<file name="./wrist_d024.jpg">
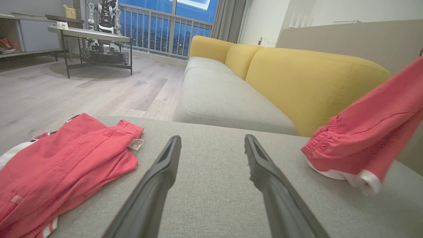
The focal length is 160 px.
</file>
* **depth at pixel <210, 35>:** 3.41 metres
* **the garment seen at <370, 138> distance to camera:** 0.27 metres
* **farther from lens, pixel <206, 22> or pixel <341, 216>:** pixel <206, 22>
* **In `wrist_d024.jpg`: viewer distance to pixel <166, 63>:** 3.51 metres
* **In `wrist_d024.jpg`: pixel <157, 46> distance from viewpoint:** 3.58 metres
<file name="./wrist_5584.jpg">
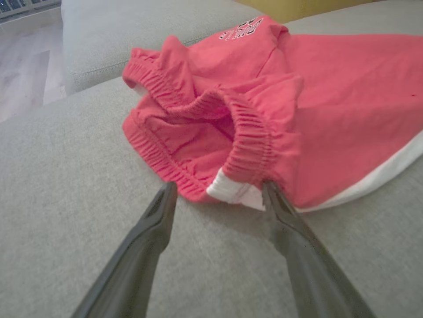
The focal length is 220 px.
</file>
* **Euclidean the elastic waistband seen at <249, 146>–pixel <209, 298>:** 0.08 metres
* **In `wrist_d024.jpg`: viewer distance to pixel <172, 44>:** 3.58 metres
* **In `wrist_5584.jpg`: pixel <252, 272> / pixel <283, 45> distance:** 0.22 metres
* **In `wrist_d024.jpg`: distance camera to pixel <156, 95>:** 1.66 metres
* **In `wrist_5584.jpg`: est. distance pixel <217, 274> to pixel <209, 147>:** 0.08 metres
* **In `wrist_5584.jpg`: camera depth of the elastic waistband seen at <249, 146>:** 0.10 metres
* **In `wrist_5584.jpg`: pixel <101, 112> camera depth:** 0.24 metres
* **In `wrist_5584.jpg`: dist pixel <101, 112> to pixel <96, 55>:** 0.32 metres
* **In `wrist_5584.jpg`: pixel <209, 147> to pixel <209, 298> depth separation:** 0.05 metres
